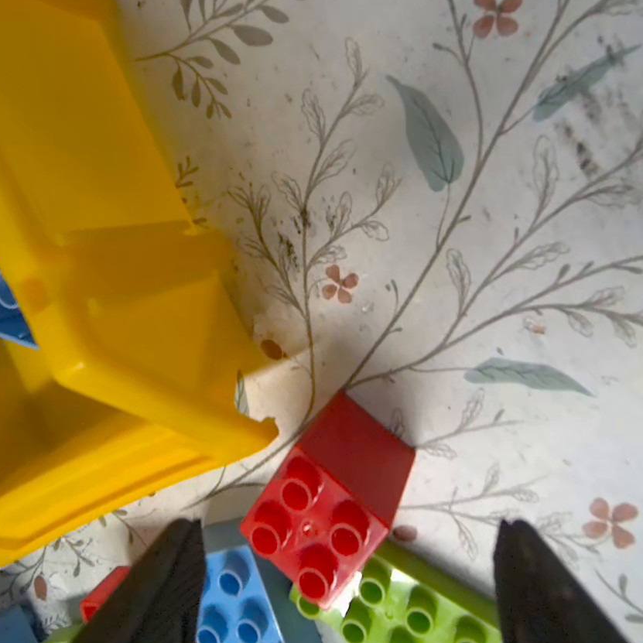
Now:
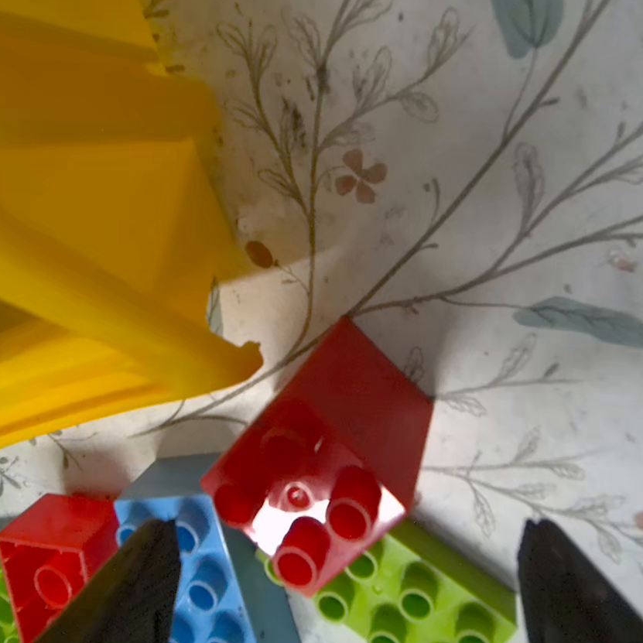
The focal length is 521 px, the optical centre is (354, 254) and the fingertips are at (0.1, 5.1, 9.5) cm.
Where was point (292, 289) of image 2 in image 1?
[298, 374]
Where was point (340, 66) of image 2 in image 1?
[316, 208]
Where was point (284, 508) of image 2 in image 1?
[300, 539]
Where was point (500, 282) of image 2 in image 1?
[450, 351]
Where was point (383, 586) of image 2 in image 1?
[393, 611]
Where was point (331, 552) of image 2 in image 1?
[338, 570]
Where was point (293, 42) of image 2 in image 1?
[282, 194]
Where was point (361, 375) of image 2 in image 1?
[356, 434]
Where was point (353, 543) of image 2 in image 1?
[352, 559]
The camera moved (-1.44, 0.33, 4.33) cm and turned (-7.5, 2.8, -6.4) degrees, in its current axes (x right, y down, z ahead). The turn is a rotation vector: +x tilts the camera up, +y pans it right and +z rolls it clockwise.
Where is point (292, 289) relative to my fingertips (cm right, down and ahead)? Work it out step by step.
Same point in image 1: (298, 374)
Lens distortion: small
Corrected for the turn = (298, 374) rotated by (7.5, -2.8, 6.4) degrees = (264, 296)
Parallax in x = 264 − 292 = -28 px
Pixels from centre = 264 − 354 = -90 px
Depth = (focal length × move right − pixels from centre × move ahead) ÷ parallax = (521 × (-1.44) − (-90) × 4.33) ÷ (-28) = (-750.24 − (-389.7)) ÷ (-28) = -360.54 ÷ (-28) = 12.9 cm
Right of the camera = (x − centre x) × depth ÷ focal length = (292 − 354) × 12.9 ÷ 521 = -1.5 cm
Down from the camera = (y − centre y) × depth ÷ focal length = (289 − 254) × 12.9 ÷ 521 = 0.9 cm
Offset = (right, down, depth) − fingertips = (-1.5, 0.9, 12.9) − (0.1, 5.1, 9.5) = (-1.6, -4.2, 3.4) cm
Is that point where the fingertips would close? no
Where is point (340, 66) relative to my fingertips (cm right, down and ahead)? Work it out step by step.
Same point in image 1: (316, 208)
Lens distortion: small, but non-square pixels can throw off triangulation
Estimated depth ≈ 12.1 cm
Right of the camera ≈ -0.3 cm
Down from the camera ≈ -4.1 cm
Offset = (right, down, depth) − fingertips = (-0.3, -4.1, 12.1) − (0.1, 5.1, 9.5) = (-0.4, -9.2, 2.6) cm
Is that point where the fingertips would close? no
